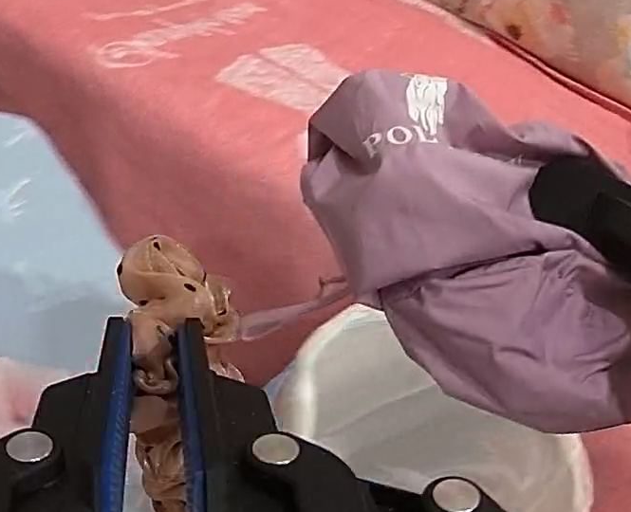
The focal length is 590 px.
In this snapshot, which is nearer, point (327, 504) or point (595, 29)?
point (327, 504)

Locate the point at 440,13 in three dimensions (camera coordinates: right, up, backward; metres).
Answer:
(0.247, 0.425, -0.986)

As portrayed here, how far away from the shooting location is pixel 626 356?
0.130 meters

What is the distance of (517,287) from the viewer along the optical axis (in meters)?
0.130

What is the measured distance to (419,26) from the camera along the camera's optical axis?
0.879 metres

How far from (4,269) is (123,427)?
32.0 centimetres

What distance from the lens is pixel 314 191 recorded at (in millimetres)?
139

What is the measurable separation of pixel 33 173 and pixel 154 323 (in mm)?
364

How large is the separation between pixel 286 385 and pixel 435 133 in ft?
0.841

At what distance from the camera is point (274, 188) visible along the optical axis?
48.3 centimetres

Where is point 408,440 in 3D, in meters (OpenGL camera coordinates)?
(0.097, -0.177, -0.545)

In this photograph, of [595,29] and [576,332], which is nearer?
[576,332]

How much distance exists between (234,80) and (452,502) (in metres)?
0.528

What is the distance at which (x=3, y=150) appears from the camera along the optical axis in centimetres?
42.9

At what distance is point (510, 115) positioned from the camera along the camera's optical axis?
0.744 m

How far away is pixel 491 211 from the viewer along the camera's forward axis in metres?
0.132

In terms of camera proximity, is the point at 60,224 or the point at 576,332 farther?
the point at 60,224

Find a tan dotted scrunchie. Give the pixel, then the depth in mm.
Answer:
(163,281), 137 mm
